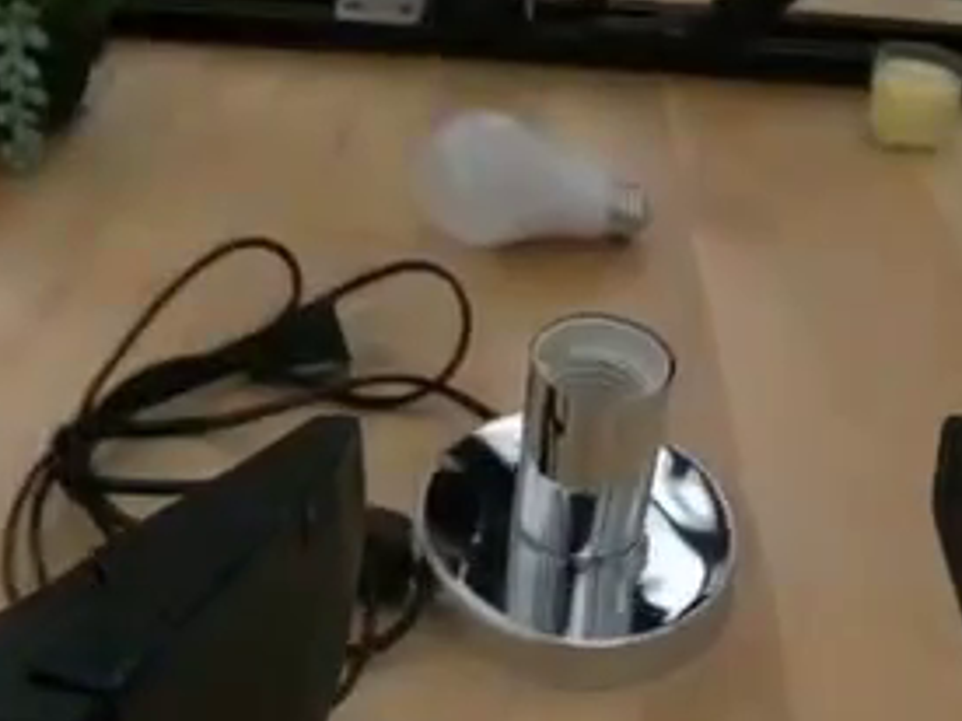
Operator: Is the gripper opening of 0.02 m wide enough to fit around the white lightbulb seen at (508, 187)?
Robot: no
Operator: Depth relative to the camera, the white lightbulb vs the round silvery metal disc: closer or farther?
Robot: farther
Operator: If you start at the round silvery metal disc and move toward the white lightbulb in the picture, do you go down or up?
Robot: up
